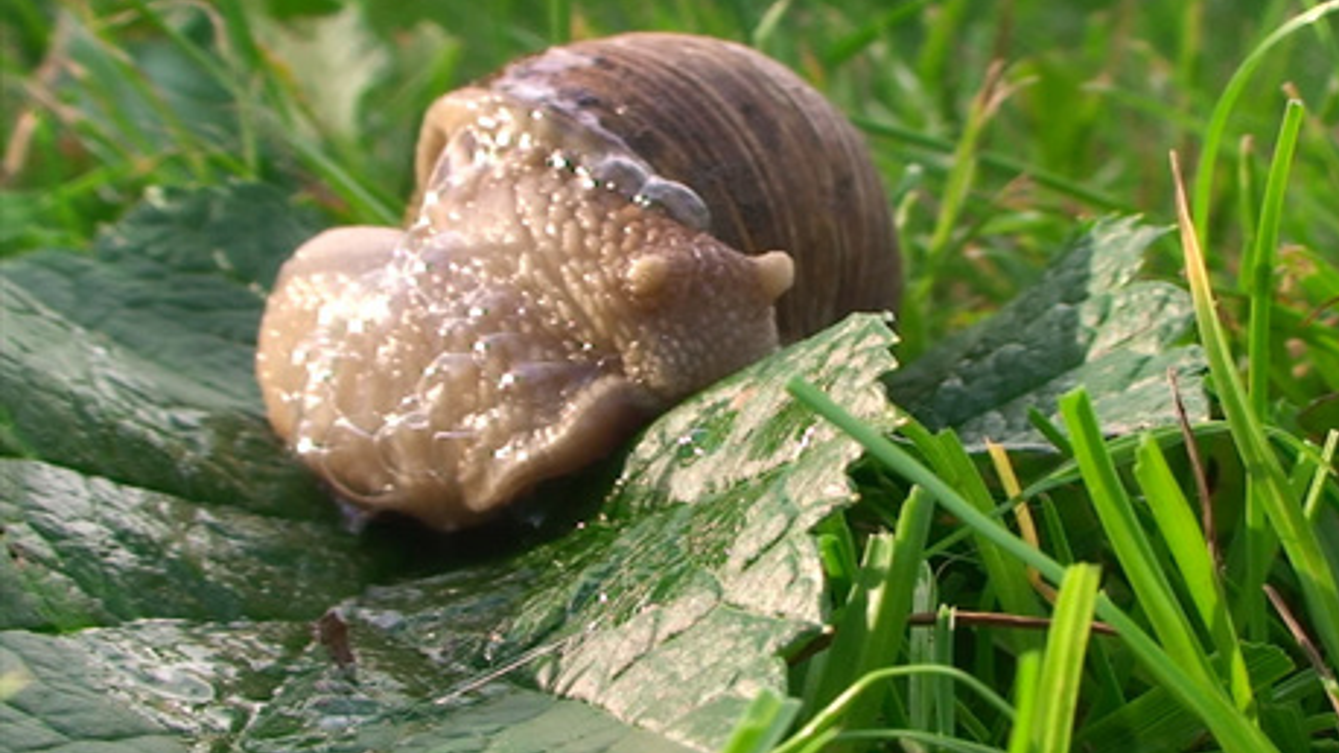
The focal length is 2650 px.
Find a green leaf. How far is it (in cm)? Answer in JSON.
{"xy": [1066, 348], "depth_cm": 23.6}
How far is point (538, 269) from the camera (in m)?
0.256
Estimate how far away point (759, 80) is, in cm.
26.5
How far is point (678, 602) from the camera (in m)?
0.200
